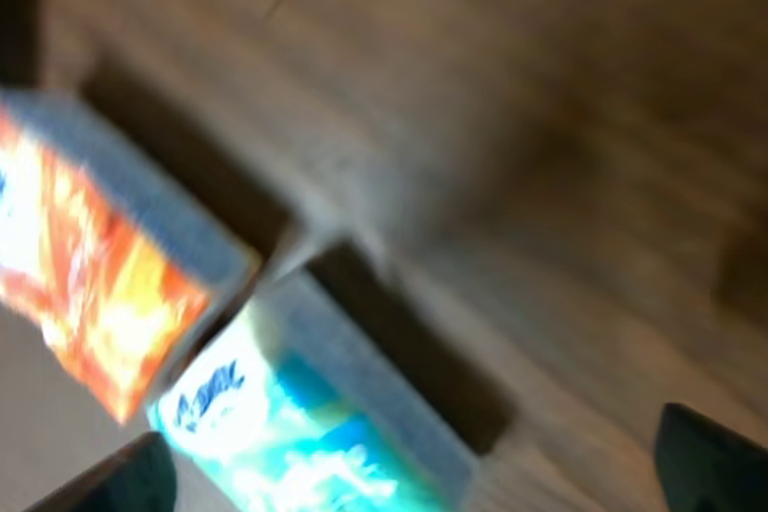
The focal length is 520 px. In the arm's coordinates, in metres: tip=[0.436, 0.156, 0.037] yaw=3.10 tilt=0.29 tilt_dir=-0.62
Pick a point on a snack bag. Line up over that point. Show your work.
Snack bag: pixel (79, 235)
Going straight down, the gripper lands at: (426, 392)
Gap right in the image ≈ -0.083 m
Gap up in the image ≈ 0.035 m
Image right, in the arm's axes = (cos(yaw), sin(yaw)) = (cos(3.10), sin(3.10)) = (-0.999, 0.042)
Image up, in the arm's axes = (-sin(yaw), cos(yaw)) = (-0.042, -0.999)
Move = gap right × image right + gap up × image up = -0.083 × (-0.999, 0.042) + 0.035 × (-0.042, -0.999) = (0.081, -0.038) m
Target = tip + move = (0.436, 0.156) + (0.081, -0.038) = (0.517, 0.118) m
Length of the move = √(0.081² + (-0.038)²) = 0.089 m
Lined up already (within 0.02 m)? 0.089 ≥ 0.02, so no
